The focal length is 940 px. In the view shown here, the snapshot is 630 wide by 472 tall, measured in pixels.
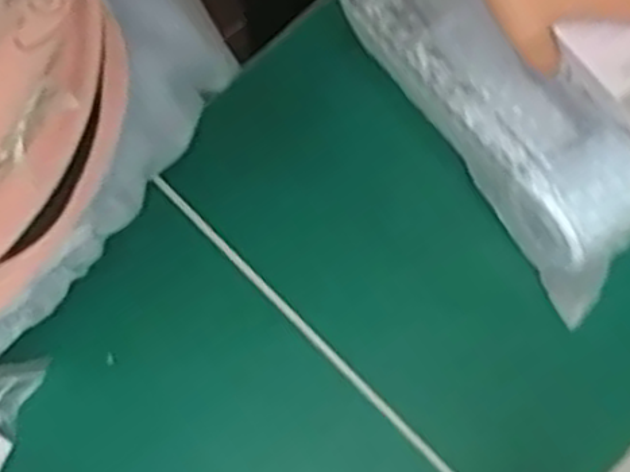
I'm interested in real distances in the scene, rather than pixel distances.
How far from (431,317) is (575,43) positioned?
0.565 ft

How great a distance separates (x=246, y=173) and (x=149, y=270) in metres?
0.077

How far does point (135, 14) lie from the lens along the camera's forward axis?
44.8 cm

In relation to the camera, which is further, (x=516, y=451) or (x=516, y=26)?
(x=516, y=451)

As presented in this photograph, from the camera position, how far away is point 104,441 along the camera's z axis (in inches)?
19.74

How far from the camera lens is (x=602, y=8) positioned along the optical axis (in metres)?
0.435

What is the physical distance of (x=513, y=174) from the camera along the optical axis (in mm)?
455

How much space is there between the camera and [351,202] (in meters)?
0.538

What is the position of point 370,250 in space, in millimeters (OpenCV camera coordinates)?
(32, 8, 536)

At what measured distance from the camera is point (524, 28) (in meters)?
0.439

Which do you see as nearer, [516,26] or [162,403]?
[516,26]

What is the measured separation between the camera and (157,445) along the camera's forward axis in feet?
1.668

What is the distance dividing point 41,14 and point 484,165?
9.78 inches

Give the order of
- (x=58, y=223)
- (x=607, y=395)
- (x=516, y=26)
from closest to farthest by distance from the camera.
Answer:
(x=58, y=223), (x=516, y=26), (x=607, y=395)

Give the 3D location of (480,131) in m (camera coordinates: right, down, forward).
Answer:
(0.082, -0.051, 0.457)

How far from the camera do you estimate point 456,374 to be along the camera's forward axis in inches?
20.38

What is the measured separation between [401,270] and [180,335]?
12.8 cm

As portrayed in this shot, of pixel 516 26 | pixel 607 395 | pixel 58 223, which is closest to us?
pixel 58 223

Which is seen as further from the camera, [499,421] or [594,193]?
[499,421]

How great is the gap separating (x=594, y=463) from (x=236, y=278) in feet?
0.706

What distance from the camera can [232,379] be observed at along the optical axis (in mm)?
524

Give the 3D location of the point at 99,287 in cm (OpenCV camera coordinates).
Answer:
(-11.6, 2.8, 51.4)

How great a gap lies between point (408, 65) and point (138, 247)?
17.9cm
